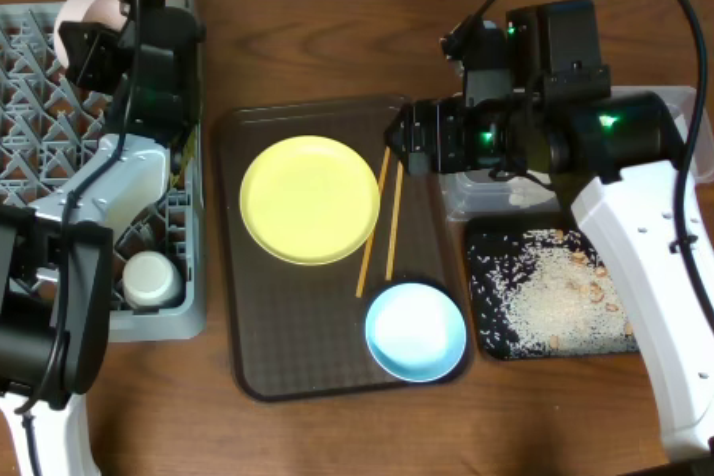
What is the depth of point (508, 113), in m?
0.598
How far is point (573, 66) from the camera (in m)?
0.531
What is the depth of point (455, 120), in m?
0.642
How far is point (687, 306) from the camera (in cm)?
43.5
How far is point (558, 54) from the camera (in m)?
0.528
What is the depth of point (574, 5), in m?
0.524
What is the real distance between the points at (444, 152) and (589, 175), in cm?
17.8
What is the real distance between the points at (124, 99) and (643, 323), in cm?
53.7
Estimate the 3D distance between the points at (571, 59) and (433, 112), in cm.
13.6
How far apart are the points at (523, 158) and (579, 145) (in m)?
0.108
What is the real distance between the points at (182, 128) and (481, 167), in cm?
29.2
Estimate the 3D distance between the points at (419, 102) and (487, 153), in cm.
7.6
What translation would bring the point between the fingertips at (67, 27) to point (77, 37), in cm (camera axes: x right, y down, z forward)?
1.2, 1.2, -0.2
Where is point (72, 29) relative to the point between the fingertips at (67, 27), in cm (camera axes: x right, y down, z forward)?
0.9, 0.6, -1.5
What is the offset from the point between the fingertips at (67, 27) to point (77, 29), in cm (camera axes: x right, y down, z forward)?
1.6, 0.8, -2.1
